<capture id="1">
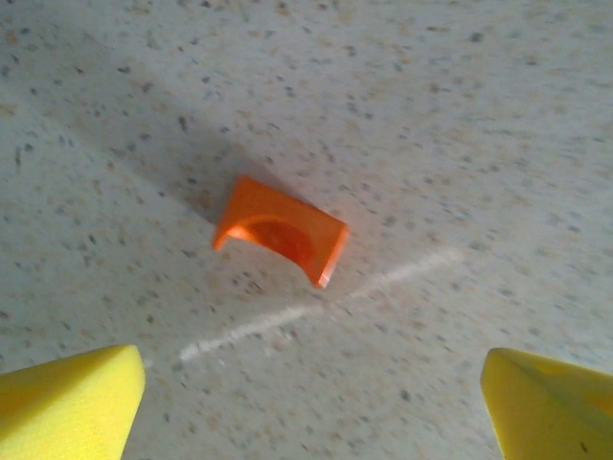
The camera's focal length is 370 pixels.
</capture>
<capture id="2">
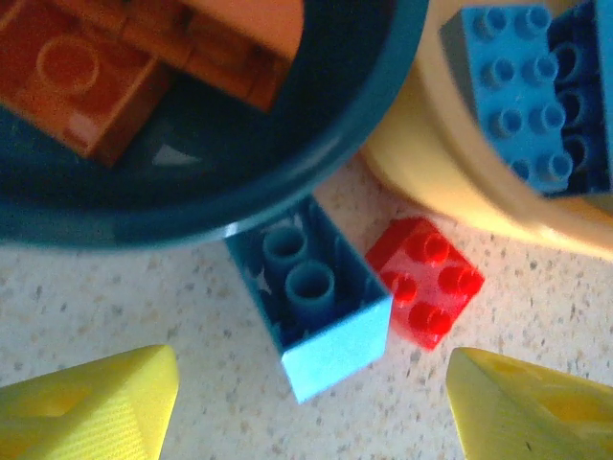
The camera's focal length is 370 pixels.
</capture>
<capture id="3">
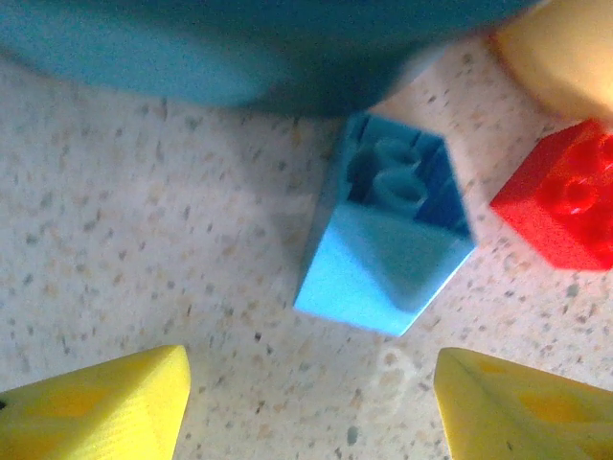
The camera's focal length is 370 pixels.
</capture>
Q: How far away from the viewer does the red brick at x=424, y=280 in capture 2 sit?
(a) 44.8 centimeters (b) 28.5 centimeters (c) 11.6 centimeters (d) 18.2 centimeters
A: c
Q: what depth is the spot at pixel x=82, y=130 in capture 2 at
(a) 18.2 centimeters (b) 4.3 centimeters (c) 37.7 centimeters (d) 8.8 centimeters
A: d
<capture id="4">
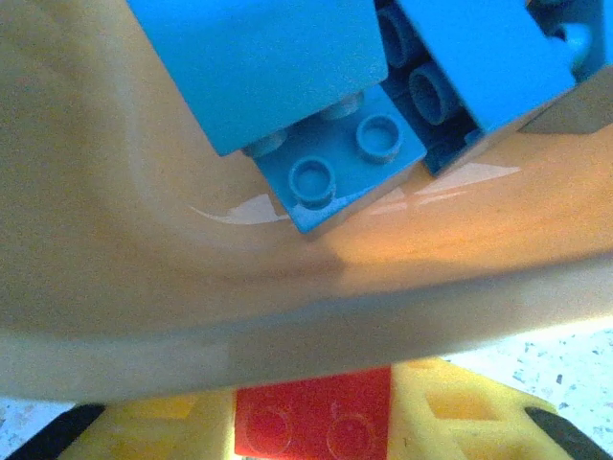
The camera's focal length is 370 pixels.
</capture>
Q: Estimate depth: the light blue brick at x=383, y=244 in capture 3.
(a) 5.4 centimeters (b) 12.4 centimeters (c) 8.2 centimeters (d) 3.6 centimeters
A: c
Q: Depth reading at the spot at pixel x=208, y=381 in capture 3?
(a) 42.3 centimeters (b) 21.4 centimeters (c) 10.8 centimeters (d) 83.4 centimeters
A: c
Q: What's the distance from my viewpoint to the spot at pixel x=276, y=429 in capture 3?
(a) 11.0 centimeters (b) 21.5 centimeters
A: a
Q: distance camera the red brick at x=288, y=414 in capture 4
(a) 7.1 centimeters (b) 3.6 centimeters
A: a
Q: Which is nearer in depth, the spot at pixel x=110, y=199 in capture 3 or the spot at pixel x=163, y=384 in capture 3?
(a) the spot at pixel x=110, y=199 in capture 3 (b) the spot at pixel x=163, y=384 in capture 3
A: b
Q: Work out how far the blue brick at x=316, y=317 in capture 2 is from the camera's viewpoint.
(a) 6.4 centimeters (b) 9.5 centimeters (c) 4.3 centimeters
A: b
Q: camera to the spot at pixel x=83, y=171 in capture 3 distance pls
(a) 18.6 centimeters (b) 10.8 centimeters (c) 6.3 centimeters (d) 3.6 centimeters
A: b
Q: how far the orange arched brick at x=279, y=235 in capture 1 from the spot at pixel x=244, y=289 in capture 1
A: 2.4 centimeters
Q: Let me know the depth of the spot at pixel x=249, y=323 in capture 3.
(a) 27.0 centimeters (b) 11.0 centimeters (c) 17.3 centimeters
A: b
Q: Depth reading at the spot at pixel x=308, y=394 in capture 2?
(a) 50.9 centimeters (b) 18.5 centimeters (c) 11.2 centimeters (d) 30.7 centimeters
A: c
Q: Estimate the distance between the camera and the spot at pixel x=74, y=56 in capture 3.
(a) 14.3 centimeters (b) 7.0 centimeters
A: b
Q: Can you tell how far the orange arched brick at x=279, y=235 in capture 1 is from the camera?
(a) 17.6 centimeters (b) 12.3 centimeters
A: b
